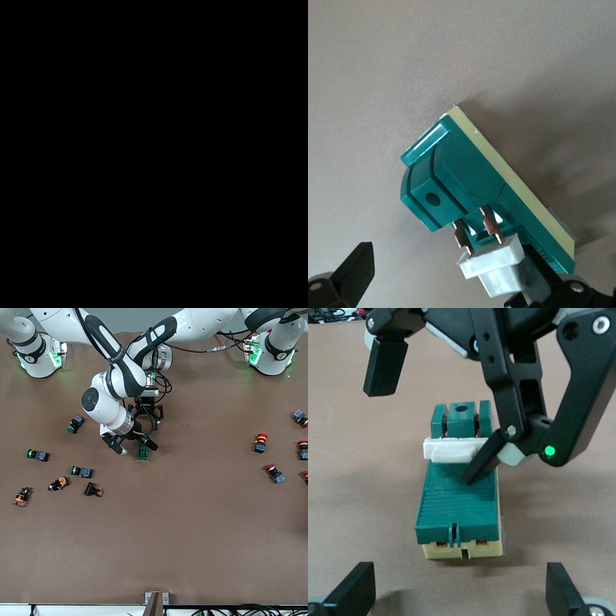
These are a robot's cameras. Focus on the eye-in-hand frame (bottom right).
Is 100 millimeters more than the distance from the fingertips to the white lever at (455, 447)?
yep
